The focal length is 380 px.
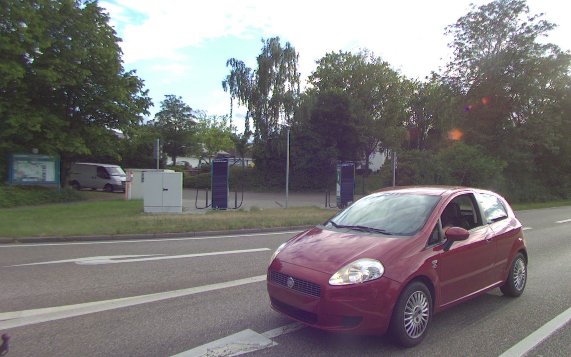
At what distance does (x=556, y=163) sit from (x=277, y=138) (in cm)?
2773

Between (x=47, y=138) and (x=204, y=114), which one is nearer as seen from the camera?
(x=47, y=138)

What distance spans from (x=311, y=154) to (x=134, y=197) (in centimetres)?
1896

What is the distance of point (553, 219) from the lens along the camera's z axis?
15517 millimetres

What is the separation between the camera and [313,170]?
36.3 m

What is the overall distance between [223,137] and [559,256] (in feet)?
215

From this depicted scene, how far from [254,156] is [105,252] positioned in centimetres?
2837

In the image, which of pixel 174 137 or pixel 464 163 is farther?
pixel 174 137

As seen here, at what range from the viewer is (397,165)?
23257 millimetres

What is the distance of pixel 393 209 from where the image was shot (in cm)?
559

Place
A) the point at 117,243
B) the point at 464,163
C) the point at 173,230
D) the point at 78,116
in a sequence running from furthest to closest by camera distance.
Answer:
1. the point at 464,163
2. the point at 78,116
3. the point at 173,230
4. the point at 117,243

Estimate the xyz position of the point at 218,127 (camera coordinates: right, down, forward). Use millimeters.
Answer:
(-12578, -9226, 72314)

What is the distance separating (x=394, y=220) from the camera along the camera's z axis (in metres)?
5.38

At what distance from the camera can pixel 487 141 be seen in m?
34.0

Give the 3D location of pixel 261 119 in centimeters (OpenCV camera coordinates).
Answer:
(-213, -516, 3463)

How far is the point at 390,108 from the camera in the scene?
4352 cm

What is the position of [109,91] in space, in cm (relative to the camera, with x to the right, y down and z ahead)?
(-952, -457, 2094)

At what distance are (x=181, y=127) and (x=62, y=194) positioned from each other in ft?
94.2

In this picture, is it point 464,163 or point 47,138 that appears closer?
point 47,138

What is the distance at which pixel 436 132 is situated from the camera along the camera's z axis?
53639 mm

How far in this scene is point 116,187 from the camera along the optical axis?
27.5 metres

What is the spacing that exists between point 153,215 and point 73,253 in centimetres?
619

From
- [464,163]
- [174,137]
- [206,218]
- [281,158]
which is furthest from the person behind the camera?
[174,137]
